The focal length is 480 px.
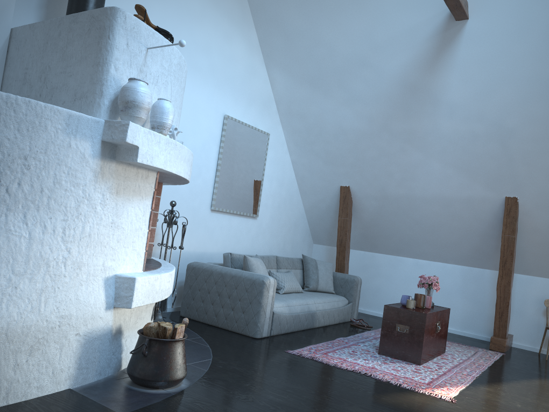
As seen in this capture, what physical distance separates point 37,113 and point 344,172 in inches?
190

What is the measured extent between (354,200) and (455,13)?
297 centimetres

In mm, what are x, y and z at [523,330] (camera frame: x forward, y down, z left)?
(6199, 1616, -3242)

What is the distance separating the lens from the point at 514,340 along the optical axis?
246 inches

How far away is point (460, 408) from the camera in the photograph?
3.39 meters

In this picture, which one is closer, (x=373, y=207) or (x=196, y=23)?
(x=196, y=23)

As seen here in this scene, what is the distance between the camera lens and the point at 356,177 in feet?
22.3

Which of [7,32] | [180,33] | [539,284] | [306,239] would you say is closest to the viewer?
[7,32]

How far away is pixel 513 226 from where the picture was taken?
5.75m

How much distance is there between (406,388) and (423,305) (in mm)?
1388

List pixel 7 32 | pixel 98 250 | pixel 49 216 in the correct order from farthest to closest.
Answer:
1. pixel 7 32
2. pixel 98 250
3. pixel 49 216

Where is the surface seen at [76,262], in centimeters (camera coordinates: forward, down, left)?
(279, 33, 116)

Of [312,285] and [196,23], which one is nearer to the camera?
[196,23]

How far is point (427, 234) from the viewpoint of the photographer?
264 inches

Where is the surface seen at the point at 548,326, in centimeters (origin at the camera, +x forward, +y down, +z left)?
(583, 147, -335)

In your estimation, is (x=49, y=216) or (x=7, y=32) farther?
(x=7, y=32)

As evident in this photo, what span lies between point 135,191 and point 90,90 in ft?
2.28

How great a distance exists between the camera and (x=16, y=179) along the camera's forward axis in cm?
256

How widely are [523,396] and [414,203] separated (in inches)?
120

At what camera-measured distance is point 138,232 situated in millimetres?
3246

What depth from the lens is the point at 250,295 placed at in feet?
15.5

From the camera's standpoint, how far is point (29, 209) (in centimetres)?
260

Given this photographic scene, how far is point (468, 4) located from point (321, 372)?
3858mm
